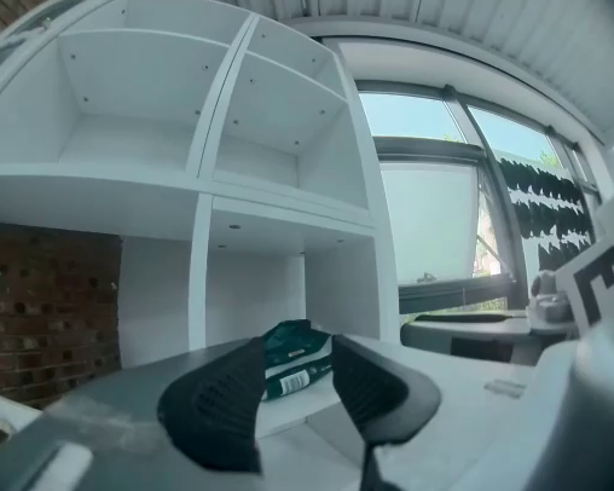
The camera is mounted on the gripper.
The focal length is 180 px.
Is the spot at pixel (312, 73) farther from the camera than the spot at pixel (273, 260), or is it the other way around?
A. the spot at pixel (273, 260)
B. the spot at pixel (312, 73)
B
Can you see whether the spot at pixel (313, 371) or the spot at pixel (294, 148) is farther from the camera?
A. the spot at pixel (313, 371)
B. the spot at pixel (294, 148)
B
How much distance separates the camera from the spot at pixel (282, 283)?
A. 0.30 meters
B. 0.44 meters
B
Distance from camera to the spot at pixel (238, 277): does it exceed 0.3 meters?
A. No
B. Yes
B
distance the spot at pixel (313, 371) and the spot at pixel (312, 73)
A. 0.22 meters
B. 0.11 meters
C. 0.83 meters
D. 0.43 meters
C
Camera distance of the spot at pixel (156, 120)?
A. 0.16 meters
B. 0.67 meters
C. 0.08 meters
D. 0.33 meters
D
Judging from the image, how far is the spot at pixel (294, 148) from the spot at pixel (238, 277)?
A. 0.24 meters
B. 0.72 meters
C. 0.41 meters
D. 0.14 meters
C
